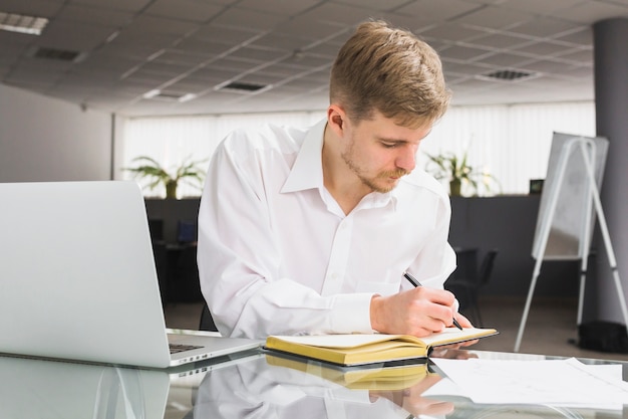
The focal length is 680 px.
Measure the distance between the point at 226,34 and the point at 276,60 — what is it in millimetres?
1125

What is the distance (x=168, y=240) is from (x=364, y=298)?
798 centimetres

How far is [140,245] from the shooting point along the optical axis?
899 millimetres

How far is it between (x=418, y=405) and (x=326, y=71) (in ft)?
25.8

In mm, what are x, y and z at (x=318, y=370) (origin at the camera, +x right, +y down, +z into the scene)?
(7, 238, 1003)

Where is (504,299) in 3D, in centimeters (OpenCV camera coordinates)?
(240, 114, 852)

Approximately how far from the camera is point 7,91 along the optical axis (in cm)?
958

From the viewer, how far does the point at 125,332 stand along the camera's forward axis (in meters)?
0.95

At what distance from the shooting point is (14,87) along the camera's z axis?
9641mm

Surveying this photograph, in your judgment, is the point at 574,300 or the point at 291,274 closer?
the point at 291,274

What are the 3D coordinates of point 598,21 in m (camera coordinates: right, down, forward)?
(2.66, -1.75, 6.30)

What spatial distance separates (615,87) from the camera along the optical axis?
6.02 metres

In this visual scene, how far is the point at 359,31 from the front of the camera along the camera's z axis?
1438 millimetres

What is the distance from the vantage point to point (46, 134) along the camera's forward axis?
10391 mm

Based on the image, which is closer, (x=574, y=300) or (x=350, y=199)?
(x=350, y=199)

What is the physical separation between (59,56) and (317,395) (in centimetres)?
771

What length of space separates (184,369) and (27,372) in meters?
0.24

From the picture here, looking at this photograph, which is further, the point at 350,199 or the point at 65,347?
the point at 350,199

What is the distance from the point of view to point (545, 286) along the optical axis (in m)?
8.38

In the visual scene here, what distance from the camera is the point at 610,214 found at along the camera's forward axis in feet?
19.6

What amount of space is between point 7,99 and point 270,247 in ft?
30.5

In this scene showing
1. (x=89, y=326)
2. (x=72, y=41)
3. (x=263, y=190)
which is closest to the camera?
(x=89, y=326)

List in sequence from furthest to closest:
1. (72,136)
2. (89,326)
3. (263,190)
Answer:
1. (72,136)
2. (263,190)
3. (89,326)
